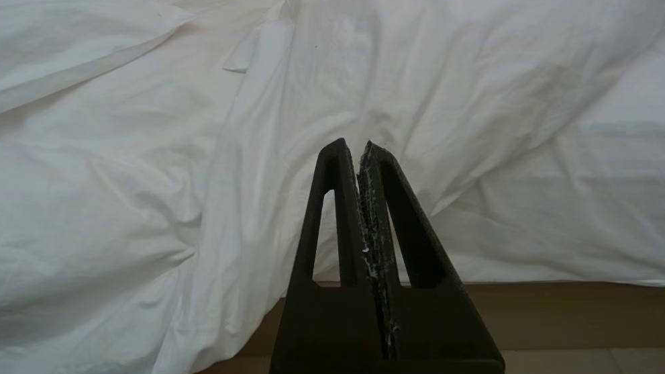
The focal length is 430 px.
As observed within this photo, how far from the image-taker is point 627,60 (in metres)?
0.45

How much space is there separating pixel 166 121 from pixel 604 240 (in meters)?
0.52

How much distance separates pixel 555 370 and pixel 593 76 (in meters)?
0.62

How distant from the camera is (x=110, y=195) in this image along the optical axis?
0.43 meters

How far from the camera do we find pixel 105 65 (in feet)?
1.54

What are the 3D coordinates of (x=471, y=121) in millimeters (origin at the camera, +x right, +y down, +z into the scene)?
(126, -60, 393)

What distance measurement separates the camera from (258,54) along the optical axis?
18.26 inches

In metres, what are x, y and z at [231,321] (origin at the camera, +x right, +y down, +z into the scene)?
(-0.101, 0.134, 0.433)

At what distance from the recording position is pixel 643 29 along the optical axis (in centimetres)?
44.4

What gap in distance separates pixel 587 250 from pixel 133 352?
1.730 feet

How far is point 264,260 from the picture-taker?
1.363 ft

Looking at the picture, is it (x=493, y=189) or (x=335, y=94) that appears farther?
(x=493, y=189)

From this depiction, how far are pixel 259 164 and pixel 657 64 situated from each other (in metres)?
0.46

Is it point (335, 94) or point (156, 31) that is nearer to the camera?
point (335, 94)

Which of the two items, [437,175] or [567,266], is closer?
[437,175]

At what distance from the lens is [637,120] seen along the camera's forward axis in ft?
1.51

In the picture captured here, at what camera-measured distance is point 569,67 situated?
1.330 feet
